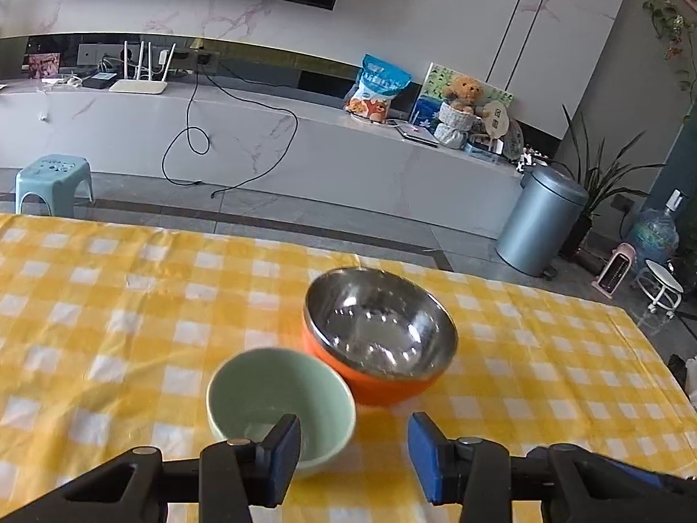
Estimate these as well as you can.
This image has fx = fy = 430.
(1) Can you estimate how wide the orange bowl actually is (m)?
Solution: 0.125
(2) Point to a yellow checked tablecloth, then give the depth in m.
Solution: (67,328), 0.313m
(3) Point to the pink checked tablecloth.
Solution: not in frame
